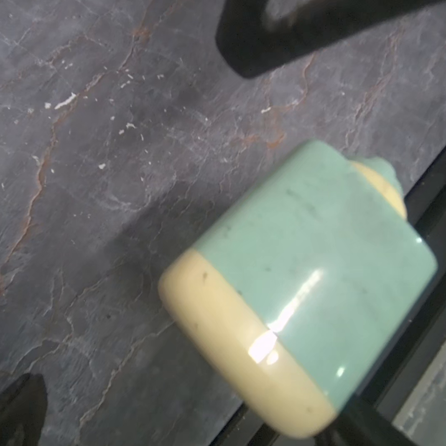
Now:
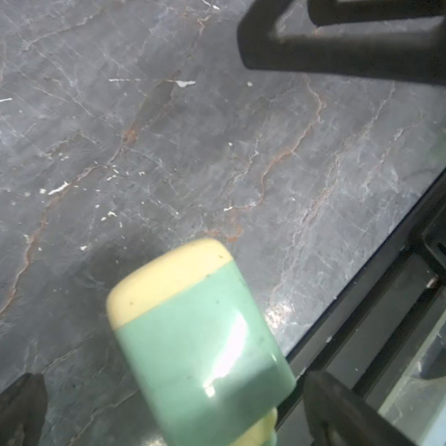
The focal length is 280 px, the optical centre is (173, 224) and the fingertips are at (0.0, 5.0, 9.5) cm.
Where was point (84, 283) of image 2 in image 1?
[108, 205]
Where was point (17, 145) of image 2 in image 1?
[12, 55]
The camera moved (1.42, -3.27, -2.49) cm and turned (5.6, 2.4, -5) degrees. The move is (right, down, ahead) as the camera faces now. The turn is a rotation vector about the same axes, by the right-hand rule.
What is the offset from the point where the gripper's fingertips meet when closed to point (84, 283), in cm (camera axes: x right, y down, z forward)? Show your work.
Same point in image 1: (108, 205)
Lens distortion: small, but non-square pixels can throw off triangulation
Estimated depth ≈ 17.4 cm
Right of the camera ≈ -5.5 cm
Down from the camera ≈ 3.4 cm
From the fingertips = (right, down, depth) − fingertips = (-5.5, 3.4, 17.4) − (0.0, 5.0, 9.5) = (-5.5, -1.6, 7.9) cm
Between the fingers? no
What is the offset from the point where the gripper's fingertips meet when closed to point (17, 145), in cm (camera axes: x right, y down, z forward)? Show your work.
Same point in image 1: (12, 55)
Lens distortion: small
With the camera's turn undone = (12, 55) rotated by (-5.6, -2.4, 5) degrees = (19, 74)
Disparity in y = 74 − 145 = -71 px
Pixels from centre = 74 − 224 = -150 px
Depth = (focal length × move down − pixels from centre × move ahead) / disparity = (280 × (-3.27) − (-150) × (-2.49)) / (-71) = (-915.6 − 373.5) / (-71) = -1289.1 / (-71) = 18.2 cm
Right of the camera ≈ -10.1 cm
Down from the camera ≈ -4.8 cm
From the fingertips = (right, down, depth) − fingertips = (-10.1, -4.8, 18.2) − (0.0, 5.0, 9.5) = (-10.1, -9.8, 8.7) cm
Between the fingers? no
